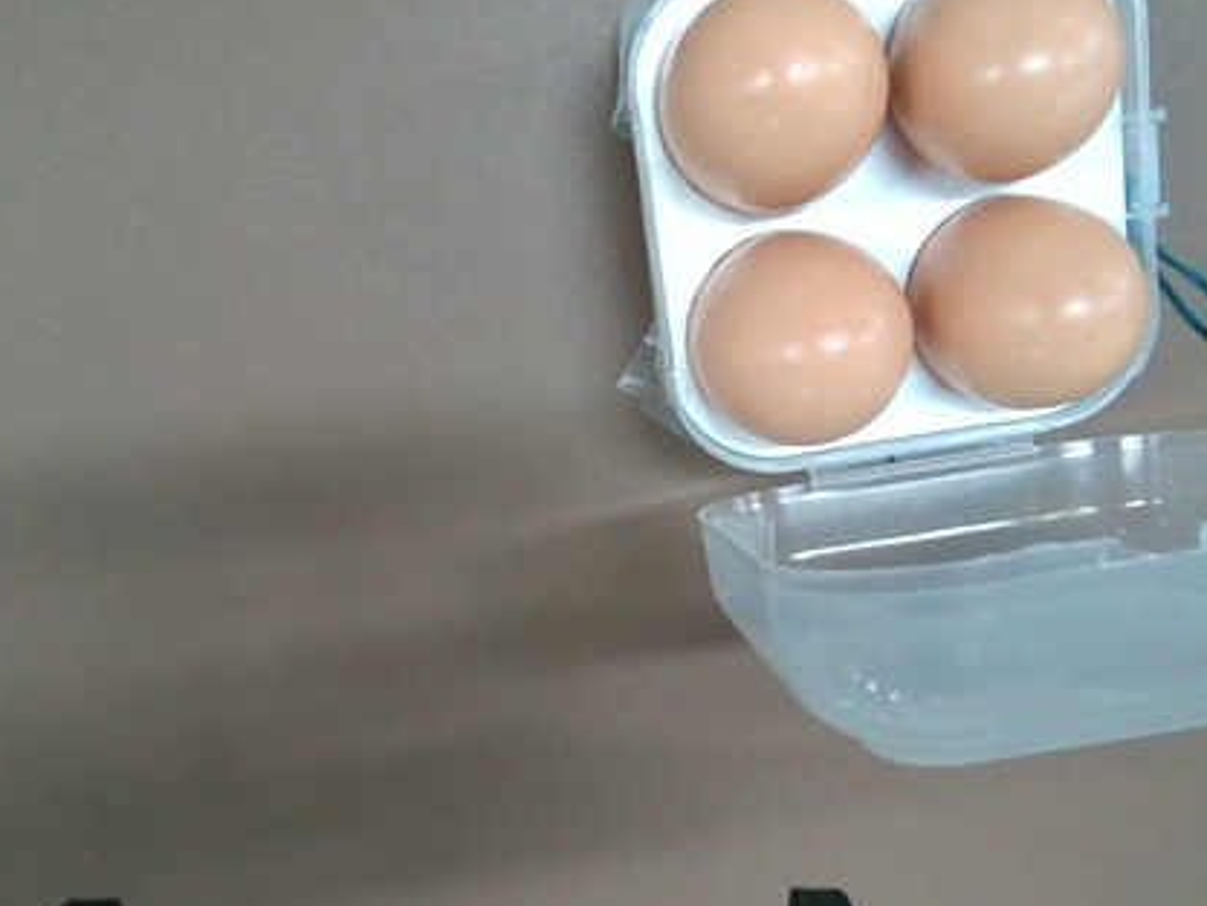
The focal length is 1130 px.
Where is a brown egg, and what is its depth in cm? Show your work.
Position in the image: (777, 76)
Edges: (688, 179), (856, 11)
Size in pixels = √((856 - 688)² + (179 - 11)²) = 238 px
Actual size ≈ 4.1 cm
Distance from the camera = focal length · actual size / size in pixels = 1130 · 4.1 / 238 = 19.5 cm
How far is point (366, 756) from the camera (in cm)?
28.0
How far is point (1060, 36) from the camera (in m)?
0.197
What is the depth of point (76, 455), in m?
0.262
